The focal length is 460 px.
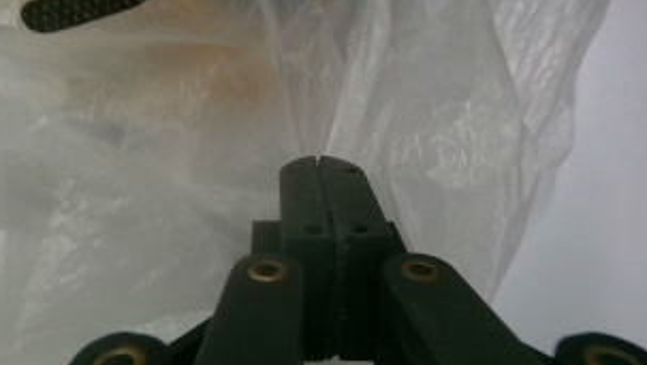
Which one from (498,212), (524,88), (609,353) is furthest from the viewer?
(524,88)

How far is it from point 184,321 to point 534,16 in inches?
6.29

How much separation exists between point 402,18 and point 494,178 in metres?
0.063

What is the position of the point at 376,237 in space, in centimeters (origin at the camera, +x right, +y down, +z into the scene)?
(0.9, 0.9, 8.0)

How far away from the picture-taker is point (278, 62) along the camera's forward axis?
136mm

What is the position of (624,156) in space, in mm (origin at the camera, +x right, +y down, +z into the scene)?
(93, -8, 155)

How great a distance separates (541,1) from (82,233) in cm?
17.7

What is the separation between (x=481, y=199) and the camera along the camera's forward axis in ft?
0.426

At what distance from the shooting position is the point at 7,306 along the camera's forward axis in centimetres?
10.2

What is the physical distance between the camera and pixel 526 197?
13.2 cm

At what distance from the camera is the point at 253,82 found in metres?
0.136

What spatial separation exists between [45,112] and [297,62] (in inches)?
3.08

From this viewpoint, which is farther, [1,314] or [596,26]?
[596,26]

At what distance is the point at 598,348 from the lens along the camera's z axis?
2.46 inches

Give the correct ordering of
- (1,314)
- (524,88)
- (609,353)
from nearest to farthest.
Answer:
(609,353)
(1,314)
(524,88)

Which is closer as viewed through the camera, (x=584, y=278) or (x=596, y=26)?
(x=584, y=278)

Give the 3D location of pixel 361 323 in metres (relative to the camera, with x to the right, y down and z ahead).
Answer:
(0.006, 0.024, 0.080)

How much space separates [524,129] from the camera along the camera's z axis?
146mm

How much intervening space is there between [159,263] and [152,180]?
0.023 metres

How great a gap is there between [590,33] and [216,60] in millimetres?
135

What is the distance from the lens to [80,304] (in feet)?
0.347

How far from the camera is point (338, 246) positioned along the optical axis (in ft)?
0.260

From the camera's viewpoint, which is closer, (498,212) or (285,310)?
(285,310)
